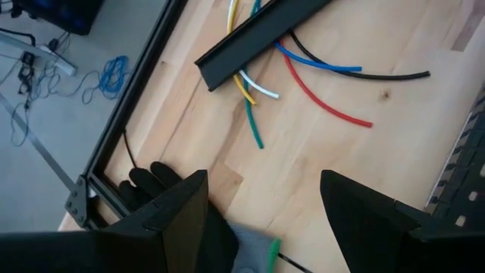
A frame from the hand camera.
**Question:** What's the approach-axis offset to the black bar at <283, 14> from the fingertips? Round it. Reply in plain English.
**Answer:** That'd be 24 centimetres.

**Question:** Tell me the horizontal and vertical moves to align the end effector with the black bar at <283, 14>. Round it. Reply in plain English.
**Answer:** Needs 4 centimetres right and 10 centimetres up to point at the black bar at <283, 14>.

